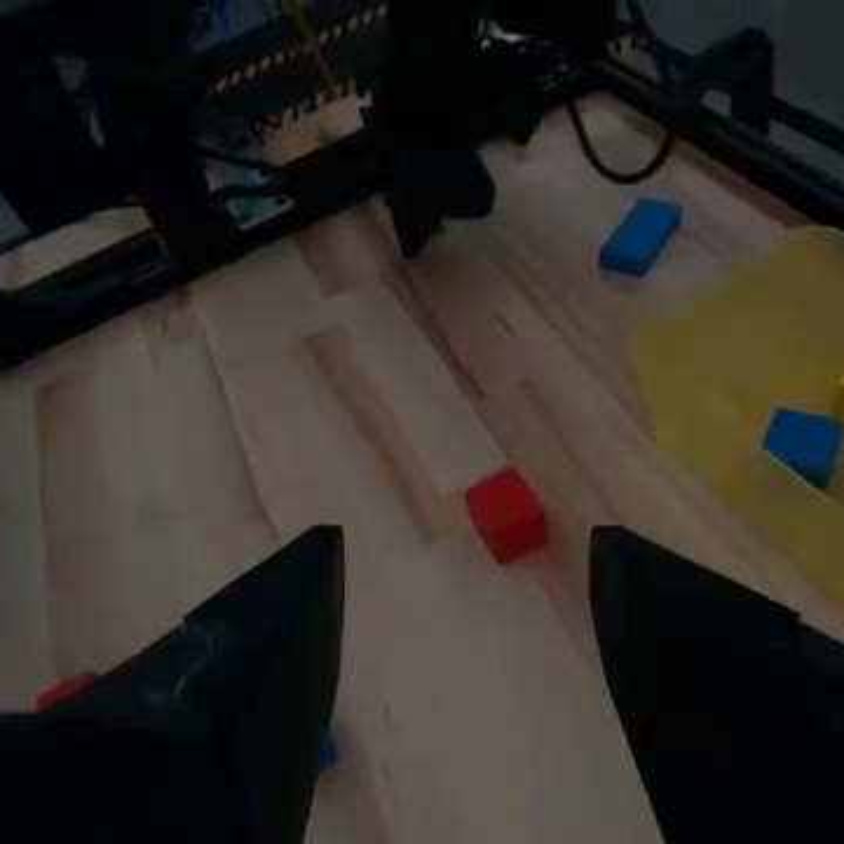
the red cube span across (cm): 3.3
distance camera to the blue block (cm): 49.7
